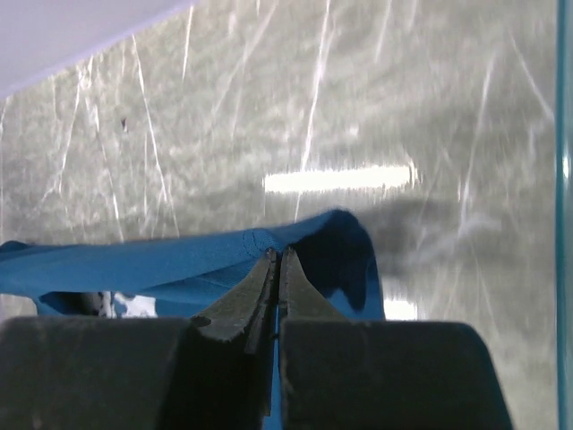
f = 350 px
Please report the distance between the lens and the spot at <297, 371>. A rough figure will do.
=> 3 centimetres
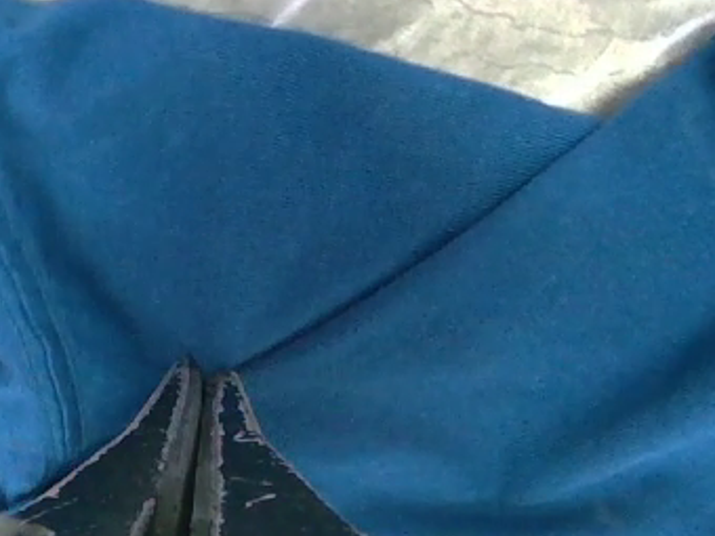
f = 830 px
Please report the distance between the lens and the spot at <1, 268>. A rough figure will do.
=> 13 centimetres
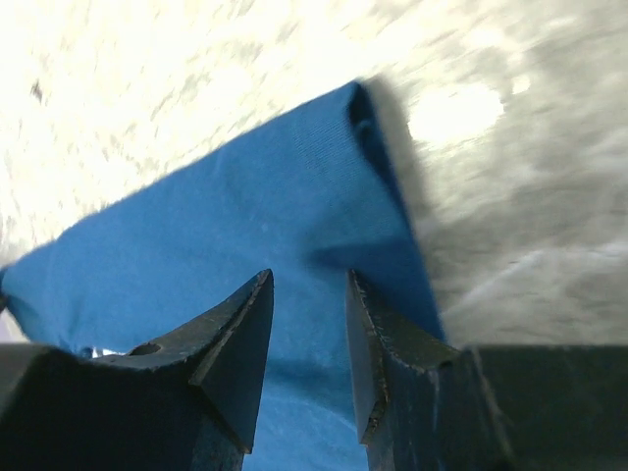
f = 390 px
Please report the distance between the lens and the spot at <259, 46>. A rough figure will do.
=> 14 centimetres
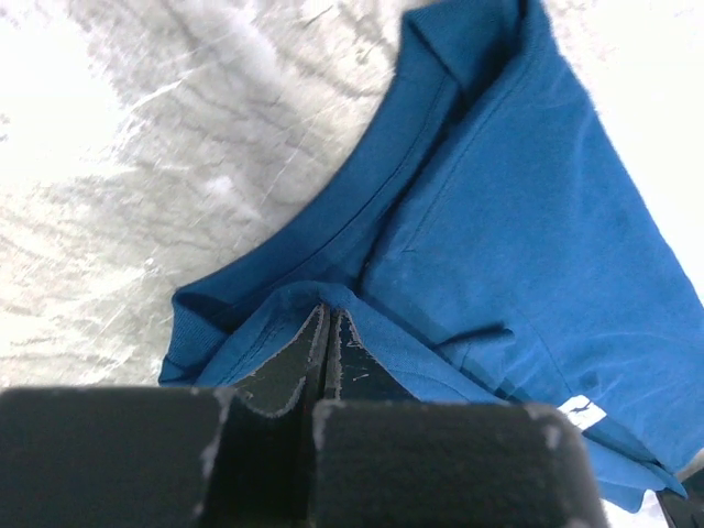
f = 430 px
Please report the distance between the lens and the spot at <45, 107>. A rough figure will do.
=> 12 centimetres
